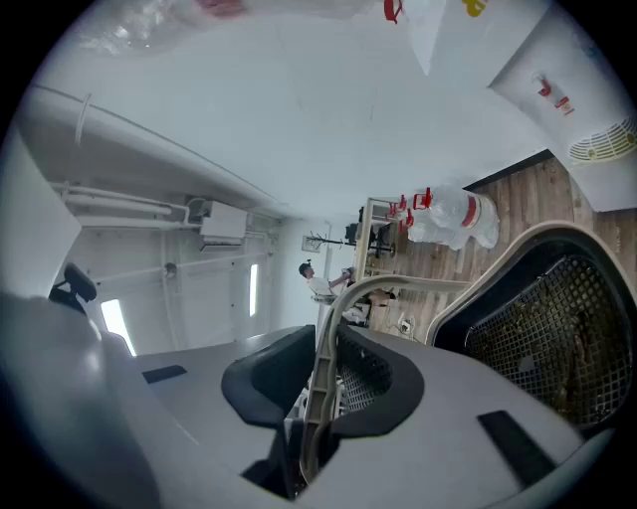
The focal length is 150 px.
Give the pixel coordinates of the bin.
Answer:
(553, 310)

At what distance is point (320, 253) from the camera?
388.6 cm

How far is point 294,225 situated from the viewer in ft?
13.131

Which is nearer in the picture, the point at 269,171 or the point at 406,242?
the point at 269,171

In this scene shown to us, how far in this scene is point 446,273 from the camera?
1122 mm

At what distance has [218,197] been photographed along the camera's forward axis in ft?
6.917

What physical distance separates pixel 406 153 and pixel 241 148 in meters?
1.037

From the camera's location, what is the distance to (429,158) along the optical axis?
65.1 centimetres

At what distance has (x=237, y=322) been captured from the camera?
3314mm

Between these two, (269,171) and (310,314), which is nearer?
(269,171)

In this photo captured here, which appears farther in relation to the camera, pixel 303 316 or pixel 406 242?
pixel 303 316

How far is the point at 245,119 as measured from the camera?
55.7 cm

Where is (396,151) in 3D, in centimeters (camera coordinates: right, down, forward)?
(40.4, -54.1, 68.4)

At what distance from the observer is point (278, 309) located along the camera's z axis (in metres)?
4.099

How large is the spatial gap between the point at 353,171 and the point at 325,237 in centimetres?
283.8

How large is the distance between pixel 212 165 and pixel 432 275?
2.396 metres

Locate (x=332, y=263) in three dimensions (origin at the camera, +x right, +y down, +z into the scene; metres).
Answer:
(0.278, 0.333, 3.832)

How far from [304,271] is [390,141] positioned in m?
1.711
